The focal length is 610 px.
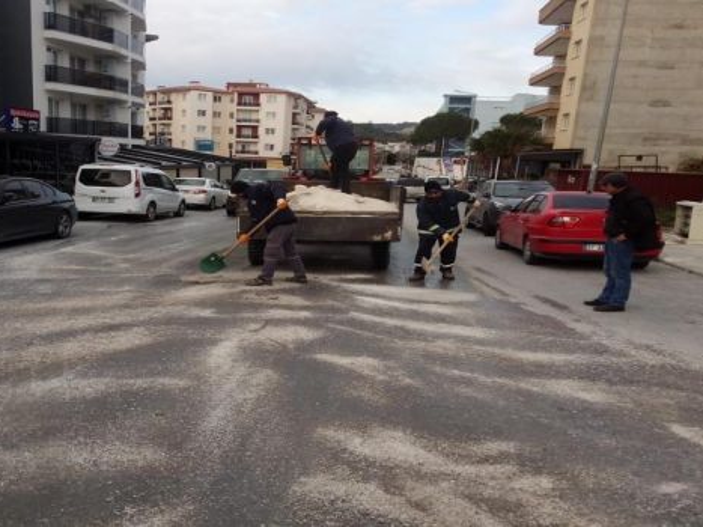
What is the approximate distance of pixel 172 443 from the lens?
137 inches

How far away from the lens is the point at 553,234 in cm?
1076

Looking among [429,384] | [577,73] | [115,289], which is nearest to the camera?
[429,384]

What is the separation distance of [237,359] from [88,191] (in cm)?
1371

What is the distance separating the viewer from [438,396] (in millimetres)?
4449

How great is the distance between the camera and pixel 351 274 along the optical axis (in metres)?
9.39

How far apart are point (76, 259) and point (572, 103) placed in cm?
3453

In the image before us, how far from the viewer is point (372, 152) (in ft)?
47.7

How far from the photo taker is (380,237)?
9044 mm

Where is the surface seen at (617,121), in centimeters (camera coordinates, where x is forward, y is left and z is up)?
(3649, -1522, 817)

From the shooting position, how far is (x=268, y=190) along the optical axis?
27.4 feet

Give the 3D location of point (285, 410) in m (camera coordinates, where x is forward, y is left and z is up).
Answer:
(4.03, 0.44, -0.97)

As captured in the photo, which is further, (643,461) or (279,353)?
(279,353)

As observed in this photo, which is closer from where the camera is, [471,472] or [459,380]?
[471,472]

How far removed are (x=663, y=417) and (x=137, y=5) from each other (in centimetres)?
4589

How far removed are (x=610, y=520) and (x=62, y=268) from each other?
8.53m

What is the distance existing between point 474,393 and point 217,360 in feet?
6.69

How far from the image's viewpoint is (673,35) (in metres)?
35.3

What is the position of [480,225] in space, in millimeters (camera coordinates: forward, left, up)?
(17571, -3613, 1080)

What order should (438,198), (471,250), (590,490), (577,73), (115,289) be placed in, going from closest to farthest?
(590,490), (115,289), (438,198), (471,250), (577,73)

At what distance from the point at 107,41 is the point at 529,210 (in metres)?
34.2

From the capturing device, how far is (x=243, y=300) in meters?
7.17

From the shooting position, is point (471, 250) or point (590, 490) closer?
point (590, 490)
